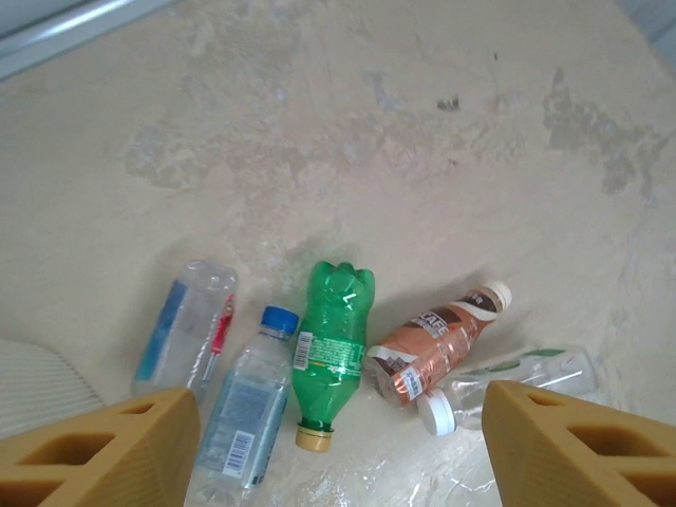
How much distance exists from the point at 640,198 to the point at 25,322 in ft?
2.22

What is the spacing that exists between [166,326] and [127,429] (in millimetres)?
285

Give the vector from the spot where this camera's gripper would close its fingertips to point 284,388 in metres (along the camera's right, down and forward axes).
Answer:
(-0.041, 0.079, 0.245)

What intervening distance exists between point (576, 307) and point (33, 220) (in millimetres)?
563

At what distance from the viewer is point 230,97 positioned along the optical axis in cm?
44.2

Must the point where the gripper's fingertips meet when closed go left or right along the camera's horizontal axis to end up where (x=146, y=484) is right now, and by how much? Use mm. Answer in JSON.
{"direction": "left", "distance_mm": 33}

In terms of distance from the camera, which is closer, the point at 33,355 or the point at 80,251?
the point at 33,355

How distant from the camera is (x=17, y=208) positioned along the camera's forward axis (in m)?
0.38

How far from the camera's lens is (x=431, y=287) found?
0.43m

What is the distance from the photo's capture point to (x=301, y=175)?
1.428 feet

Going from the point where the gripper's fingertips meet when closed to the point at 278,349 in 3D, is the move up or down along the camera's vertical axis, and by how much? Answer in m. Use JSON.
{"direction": "down", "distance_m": 0.050}

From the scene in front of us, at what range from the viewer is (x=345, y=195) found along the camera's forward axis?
0.44 metres

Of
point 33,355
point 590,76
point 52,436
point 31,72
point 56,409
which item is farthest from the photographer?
point 590,76

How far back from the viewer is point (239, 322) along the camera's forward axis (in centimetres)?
39.2

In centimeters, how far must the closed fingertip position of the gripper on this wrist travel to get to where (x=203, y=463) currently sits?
27.3

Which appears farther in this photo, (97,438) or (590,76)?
(590,76)

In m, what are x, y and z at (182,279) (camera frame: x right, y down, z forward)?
(-0.131, 0.025, 0.355)

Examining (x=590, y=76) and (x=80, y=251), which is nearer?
(x=80, y=251)

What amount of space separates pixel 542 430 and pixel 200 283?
1.064 ft

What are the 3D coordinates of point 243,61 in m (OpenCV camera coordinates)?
(-0.100, -0.209, 0.454)

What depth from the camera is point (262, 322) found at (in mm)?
363

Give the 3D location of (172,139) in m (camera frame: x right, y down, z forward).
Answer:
(-0.165, -0.114, 0.421)

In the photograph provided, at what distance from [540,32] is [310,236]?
1.363 feet

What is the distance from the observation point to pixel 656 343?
18.10 inches

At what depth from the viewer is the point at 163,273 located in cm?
39.0

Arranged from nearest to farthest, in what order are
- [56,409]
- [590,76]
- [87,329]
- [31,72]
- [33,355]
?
[56,409], [33,355], [87,329], [31,72], [590,76]

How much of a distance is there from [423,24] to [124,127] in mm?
369
